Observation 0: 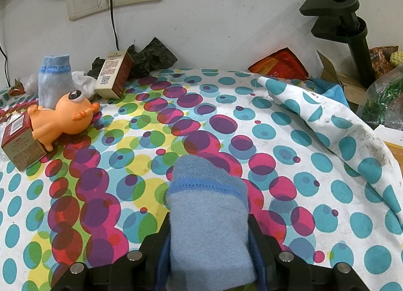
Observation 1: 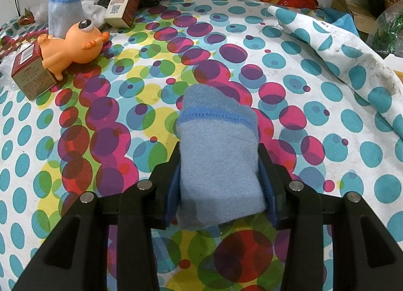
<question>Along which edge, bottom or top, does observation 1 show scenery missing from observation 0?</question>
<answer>bottom</answer>
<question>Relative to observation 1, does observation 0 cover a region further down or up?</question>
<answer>up</answer>
